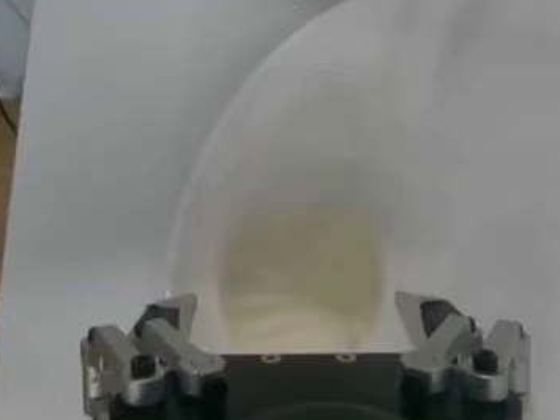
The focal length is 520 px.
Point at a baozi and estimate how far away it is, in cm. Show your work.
Pixel: (297, 264)
Opposite edges: (220, 279), (384, 279)
Apparent size = 384 - 220 = 164 px
Real size ≈ 8.3 cm
Distance from the camera = focal length · real size / apparent size = 520 · 8.3 / 164 = 26.3 cm
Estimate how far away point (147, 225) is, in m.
0.260
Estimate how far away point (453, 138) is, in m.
0.264
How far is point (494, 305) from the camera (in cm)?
27.5
